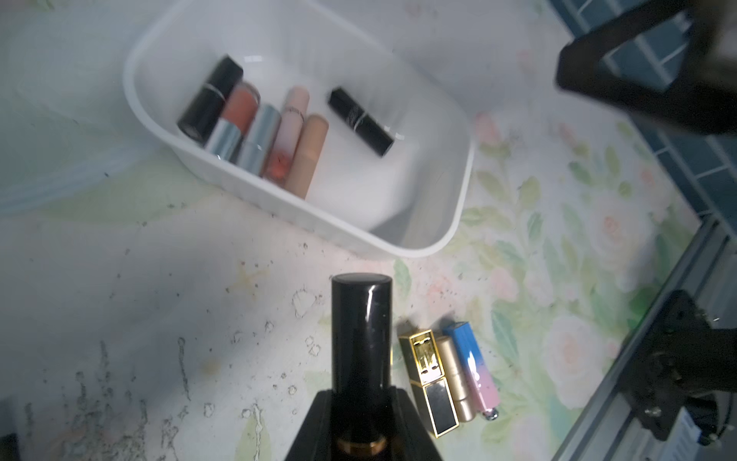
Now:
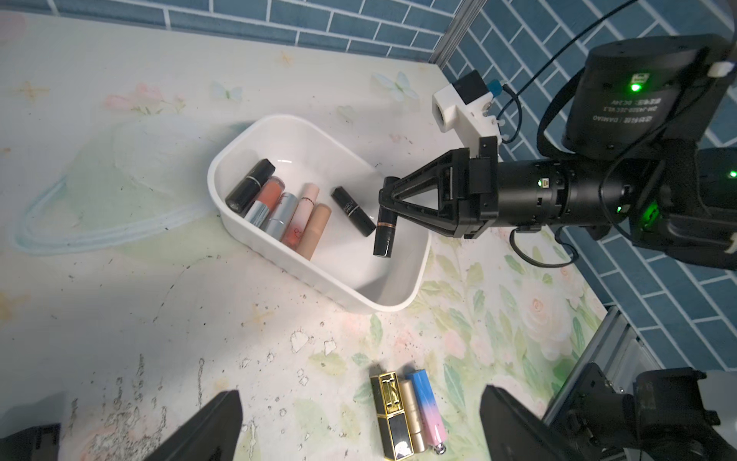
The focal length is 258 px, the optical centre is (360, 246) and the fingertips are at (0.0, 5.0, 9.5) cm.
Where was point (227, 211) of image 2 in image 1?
[177, 141]
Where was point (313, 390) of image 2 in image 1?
[328, 359]
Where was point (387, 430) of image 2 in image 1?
[423, 399]
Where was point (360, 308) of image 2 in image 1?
[378, 254]
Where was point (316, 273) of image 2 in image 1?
[313, 215]
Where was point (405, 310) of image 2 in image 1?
[439, 251]
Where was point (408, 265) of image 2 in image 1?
[441, 190]
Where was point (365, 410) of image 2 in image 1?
[394, 376]
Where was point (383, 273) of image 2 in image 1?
[407, 204]
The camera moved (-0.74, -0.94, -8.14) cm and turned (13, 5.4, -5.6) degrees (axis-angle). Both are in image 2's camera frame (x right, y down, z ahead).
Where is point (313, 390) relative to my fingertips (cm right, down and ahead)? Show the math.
Match in image 1: (328, 359)
Lens distortion: small, but non-square pixels can throw off triangulation
Depth ≈ 26.6 cm
Right of the camera ≈ -4.8 cm
Down from the camera ≈ 13.8 cm
Offset = (right, down, depth) - fingertips = (-4.8, 13.8, 26.6) - (0.0, 5.0, 9.5) = (-4.8, 8.8, 17.1) cm
Between the fingers? no
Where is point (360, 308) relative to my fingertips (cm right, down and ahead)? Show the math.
Match in image 1: (378, 254)
Lens distortion: small
With the camera's turn undone = (378, 254) rotated by (-13, -5.4, 5.6) degrees = (350, 315)
Disparity in x = 350 - 360 = -10 px
Pixels from centre = 350 - 360 = -10 px
Depth = (focal length × move right - pixels from centre × move ahead) / disparity = (258 × (-0.74) - (-10) × (-8.14)) / (-10) = (-190.92 - 81.4) / (-10) = -272.32 / (-10) = 27.2 cm
Right of the camera ≈ 0.0 cm
Down from the camera ≈ 6.1 cm
Offset = (right, down, depth) - fingertips = (0.0, 6.1, 27.2) - (0.0, 5.0, 9.5) = (0.0, 1.1, 17.7) cm
Between the fingers? no
